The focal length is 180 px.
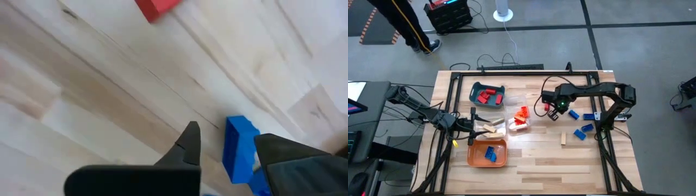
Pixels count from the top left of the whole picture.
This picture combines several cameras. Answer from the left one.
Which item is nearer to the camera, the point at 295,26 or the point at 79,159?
the point at 295,26

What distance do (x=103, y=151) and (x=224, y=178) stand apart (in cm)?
14.9

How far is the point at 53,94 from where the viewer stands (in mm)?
157

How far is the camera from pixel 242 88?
0.573 ft

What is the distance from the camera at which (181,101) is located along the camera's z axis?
173 millimetres

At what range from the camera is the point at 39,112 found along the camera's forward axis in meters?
0.162

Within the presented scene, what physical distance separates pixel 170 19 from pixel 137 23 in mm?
27

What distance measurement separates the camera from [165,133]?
0.609 feet

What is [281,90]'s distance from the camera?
0.180 meters

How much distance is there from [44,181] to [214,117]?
199 millimetres

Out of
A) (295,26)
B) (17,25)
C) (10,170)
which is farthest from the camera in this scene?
(10,170)

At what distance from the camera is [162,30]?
146 millimetres

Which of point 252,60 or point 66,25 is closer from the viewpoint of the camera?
point 66,25

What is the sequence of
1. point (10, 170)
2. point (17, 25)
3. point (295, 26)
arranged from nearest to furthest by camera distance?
point (17, 25)
point (295, 26)
point (10, 170)

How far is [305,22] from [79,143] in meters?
0.242

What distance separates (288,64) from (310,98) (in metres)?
0.051

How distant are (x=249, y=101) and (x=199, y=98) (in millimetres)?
52

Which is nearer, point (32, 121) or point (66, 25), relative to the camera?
point (66, 25)

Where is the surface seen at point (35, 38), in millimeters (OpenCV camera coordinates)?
(-111, -47, 138)

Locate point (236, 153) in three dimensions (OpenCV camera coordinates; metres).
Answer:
(0.058, 0.052, 0.168)

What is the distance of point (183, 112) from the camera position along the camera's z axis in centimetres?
17.8

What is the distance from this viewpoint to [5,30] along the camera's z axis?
133 mm

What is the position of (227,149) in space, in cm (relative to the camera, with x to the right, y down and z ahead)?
(5.5, 5.4, 19.0)
